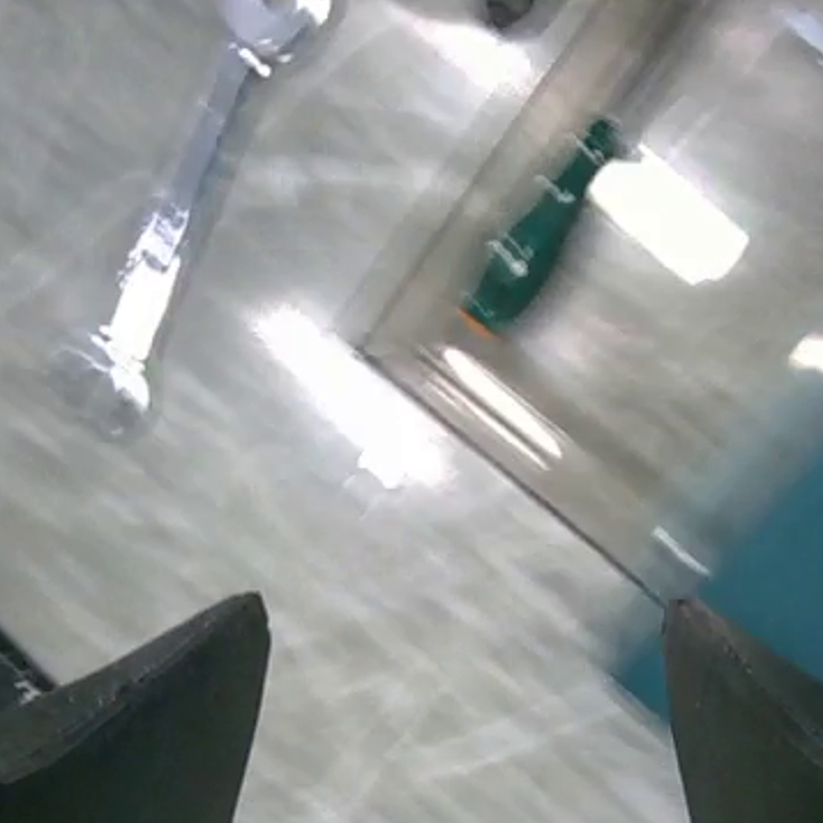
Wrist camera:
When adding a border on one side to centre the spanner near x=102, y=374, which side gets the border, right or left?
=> Left.
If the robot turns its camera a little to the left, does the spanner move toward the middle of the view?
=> Yes.
